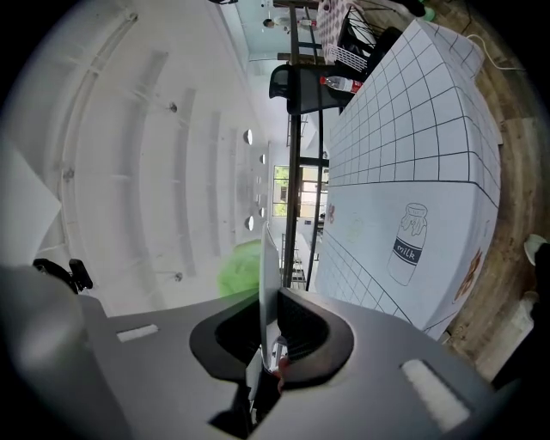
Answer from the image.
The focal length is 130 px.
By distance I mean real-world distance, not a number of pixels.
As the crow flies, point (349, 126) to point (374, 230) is 0.51 meters.
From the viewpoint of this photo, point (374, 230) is 0.36 meters away.
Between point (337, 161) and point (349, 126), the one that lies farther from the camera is point (337, 161).
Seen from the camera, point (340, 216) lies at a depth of 0.63 meters.
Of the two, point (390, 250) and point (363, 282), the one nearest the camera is point (390, 250).
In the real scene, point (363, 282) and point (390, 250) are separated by 0.17 meters, point to point.
